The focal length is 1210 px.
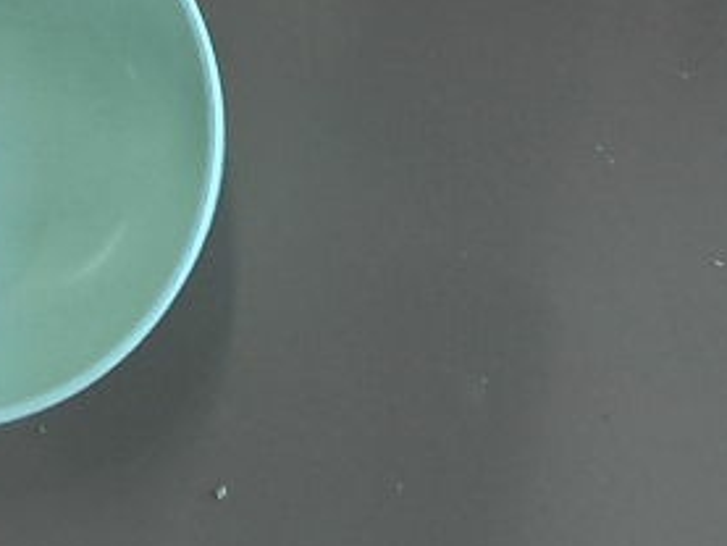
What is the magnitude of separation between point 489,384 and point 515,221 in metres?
0.041

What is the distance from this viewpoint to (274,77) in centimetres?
30.5

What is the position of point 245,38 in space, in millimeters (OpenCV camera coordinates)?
(-30, -59, 305)

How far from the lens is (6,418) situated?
0.287 metres

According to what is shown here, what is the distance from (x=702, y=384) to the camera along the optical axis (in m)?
0.296

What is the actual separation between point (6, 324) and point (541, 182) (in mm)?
137

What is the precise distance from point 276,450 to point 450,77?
104mm

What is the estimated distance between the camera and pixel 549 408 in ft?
0.987

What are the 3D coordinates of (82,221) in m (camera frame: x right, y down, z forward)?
(-0.071, -0.013, 0.307)

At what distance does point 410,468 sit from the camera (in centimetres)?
30.6

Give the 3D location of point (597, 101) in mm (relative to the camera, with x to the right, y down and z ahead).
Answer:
(57, -42, 295)

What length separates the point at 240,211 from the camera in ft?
1.009

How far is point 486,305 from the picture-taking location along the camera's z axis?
0.301 meters

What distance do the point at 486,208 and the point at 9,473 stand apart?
0.463ft

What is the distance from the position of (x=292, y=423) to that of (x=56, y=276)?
70 millimetres

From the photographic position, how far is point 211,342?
1.018ft

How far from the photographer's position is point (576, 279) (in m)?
0.298

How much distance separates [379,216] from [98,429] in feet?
0.298
